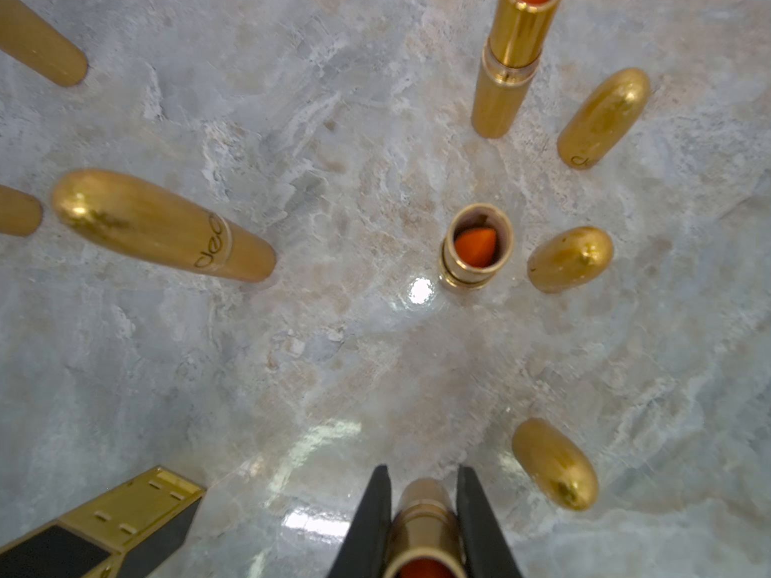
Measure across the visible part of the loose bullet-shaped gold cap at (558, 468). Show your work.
Real size ~ 3.6 cm
Edges: (517, 427), (593, 502)
Size in the image = sqrt((593 - 517)**2 + (502 - 427)**2) = 107 px
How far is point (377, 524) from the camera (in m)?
0.072
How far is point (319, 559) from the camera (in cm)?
13.1
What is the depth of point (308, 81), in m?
0.149
